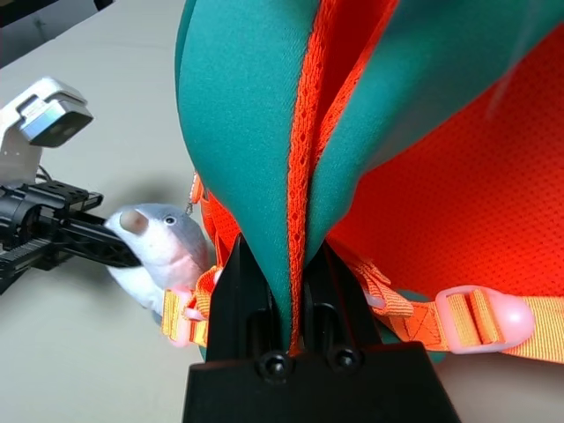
pixel of the teal strap: x=256, y=115
point x=322, y=166 distance to camera (cm): 7.7
point x=291, y=389 depth (from camera) (cm): 6.2
